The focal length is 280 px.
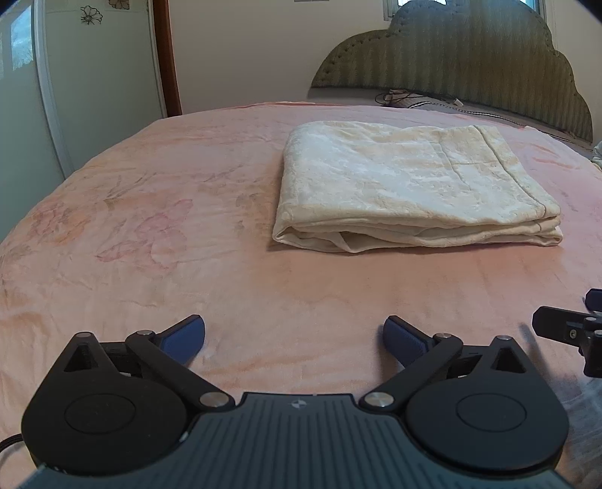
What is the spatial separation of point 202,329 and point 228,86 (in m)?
1.558

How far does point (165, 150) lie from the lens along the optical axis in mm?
377

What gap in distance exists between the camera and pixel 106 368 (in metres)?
0.063

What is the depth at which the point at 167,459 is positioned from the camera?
39 millimetres

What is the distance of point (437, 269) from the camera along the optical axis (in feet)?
0.563

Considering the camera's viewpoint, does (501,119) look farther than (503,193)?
Yes

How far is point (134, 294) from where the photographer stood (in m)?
0.157

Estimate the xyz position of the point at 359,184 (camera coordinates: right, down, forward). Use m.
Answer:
(0.042, -0.048, 0.189)

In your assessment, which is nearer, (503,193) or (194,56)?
(503,193)

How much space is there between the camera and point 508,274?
16.5 cm

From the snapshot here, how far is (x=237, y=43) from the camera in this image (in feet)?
3.816

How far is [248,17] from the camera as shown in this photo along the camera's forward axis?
1.073m

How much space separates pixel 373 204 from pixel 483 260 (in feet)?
0.326

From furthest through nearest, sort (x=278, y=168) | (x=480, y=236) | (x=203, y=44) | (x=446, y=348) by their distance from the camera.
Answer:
(x=203, y=44)
(x=278, y=168)
(x=480, y=236)
(x=446, y=348)

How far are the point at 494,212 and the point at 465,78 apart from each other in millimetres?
1708

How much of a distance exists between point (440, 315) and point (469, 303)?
0.025 m

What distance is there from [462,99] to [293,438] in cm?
189.4

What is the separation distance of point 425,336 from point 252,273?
11.0cm

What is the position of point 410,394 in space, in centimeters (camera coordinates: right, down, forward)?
(2.9, 3.7, 6.2)

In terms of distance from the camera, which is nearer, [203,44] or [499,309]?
[499,309]

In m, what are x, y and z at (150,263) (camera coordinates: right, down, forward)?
(-0.106, 0.008, 0.180)

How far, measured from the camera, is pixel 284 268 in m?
0.177

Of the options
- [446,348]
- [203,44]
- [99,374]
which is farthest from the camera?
[203,44]
